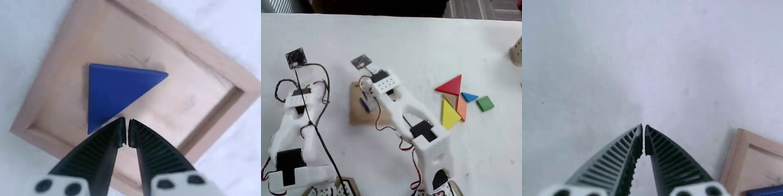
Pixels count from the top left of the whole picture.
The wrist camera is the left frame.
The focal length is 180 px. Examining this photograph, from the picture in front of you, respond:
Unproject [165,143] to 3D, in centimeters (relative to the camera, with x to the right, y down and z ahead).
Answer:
(2.0, 2.6, 10.2)

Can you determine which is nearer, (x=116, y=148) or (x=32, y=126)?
(x=116, y=148)

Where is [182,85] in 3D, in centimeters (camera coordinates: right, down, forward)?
(3.9, -0.7, 13.4)

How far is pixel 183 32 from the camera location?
120 millimetres

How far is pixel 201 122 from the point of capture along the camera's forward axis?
0.141 meters

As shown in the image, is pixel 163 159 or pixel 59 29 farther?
pixel 59 29

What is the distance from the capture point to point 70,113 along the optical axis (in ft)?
0.477

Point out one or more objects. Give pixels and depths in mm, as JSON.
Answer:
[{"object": "large blue triangle", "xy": [116, 91], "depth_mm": 128}, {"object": "tray", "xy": [212, 69], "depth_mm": 129}]

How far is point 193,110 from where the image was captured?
5.47 inches

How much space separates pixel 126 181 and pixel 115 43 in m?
0.119

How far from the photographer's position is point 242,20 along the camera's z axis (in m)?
0.128

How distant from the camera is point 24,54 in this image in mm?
136

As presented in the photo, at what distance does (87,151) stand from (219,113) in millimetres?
96

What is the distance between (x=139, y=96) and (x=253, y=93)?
0.251 ft

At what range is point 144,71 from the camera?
0.125 metres

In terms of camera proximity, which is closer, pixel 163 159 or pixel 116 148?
pixel 163 159

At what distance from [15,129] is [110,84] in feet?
0.285

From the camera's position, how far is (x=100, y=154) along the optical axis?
9.6cm
